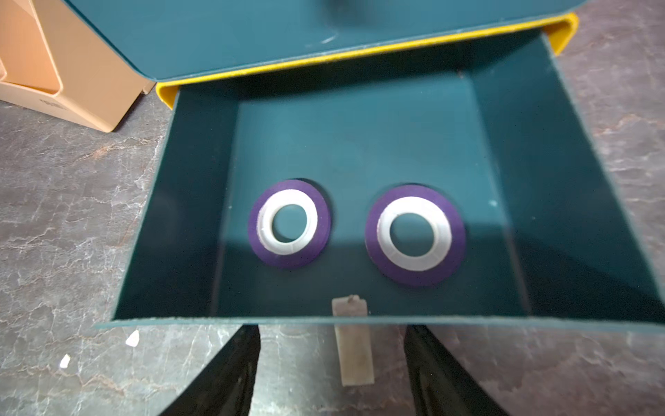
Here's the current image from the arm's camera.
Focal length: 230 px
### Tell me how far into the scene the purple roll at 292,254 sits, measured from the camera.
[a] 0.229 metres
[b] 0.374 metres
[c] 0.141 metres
[c] 0.141 metres

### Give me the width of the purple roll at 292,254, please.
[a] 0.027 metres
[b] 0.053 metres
[b] 0.053 metres

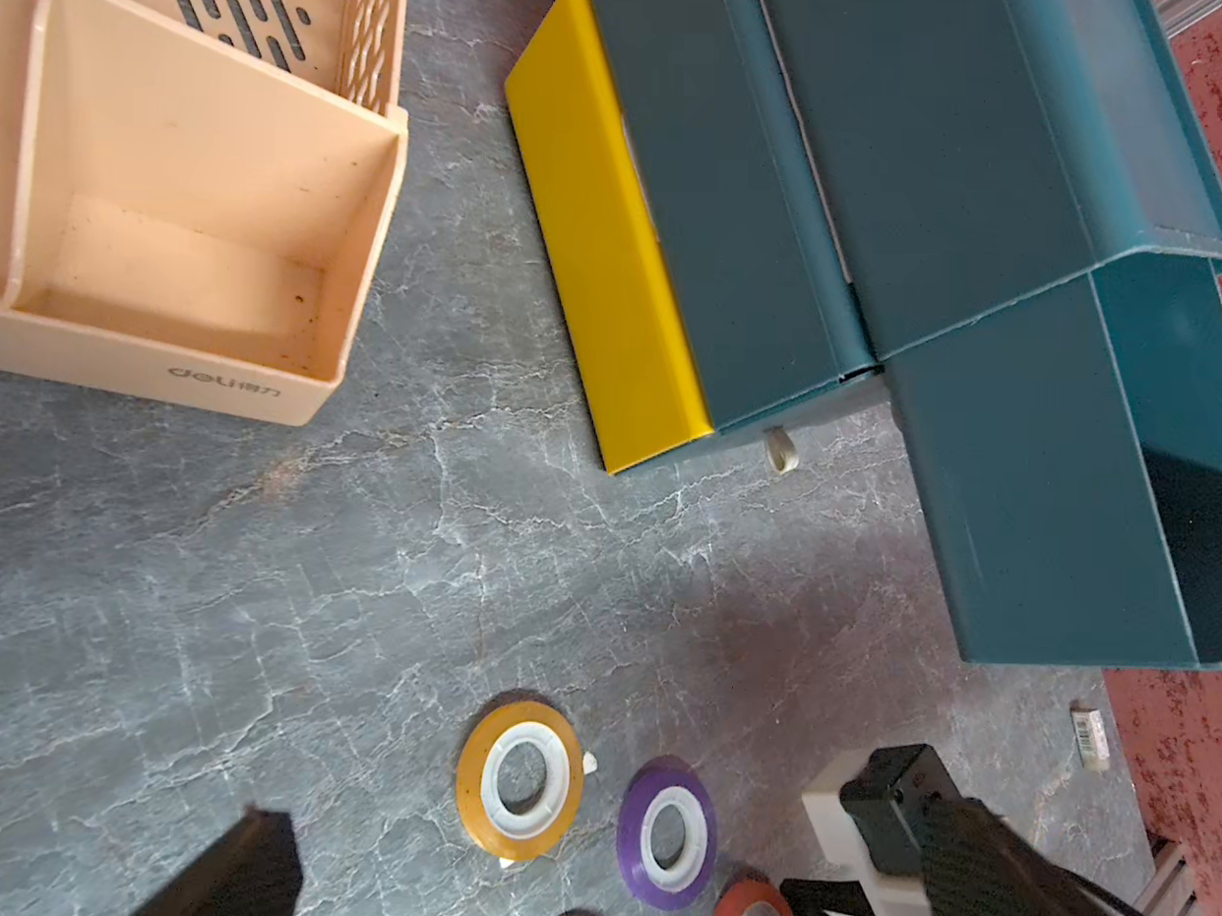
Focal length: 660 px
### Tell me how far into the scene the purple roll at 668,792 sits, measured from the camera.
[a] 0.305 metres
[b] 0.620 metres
[a] 0.305 metres

